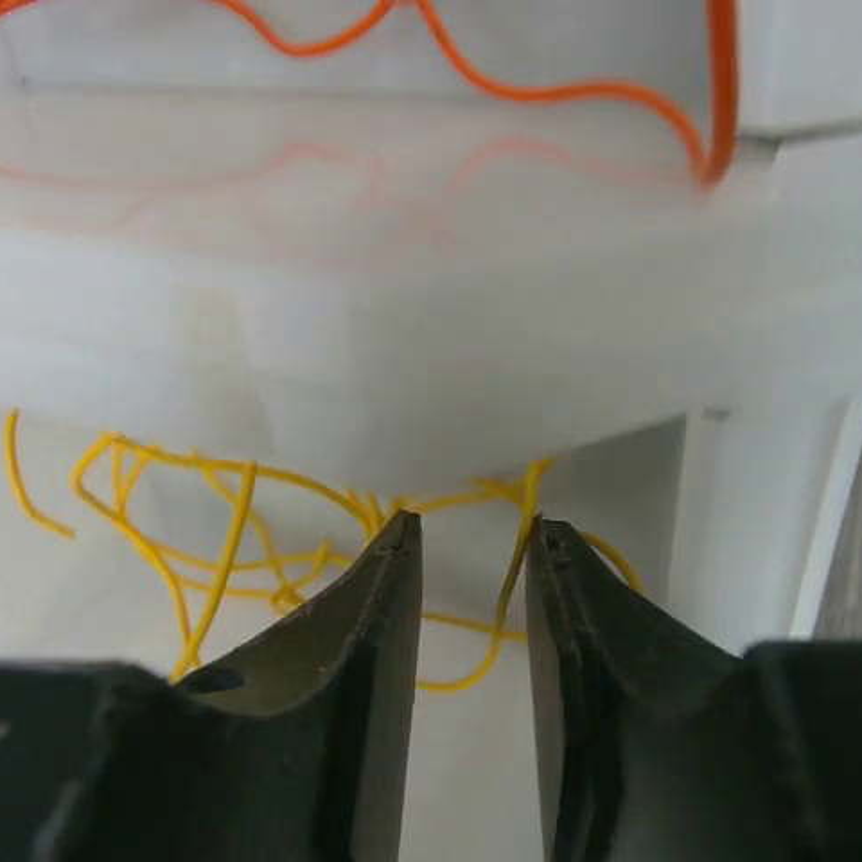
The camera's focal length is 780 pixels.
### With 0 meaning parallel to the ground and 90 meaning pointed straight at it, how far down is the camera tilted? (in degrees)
49

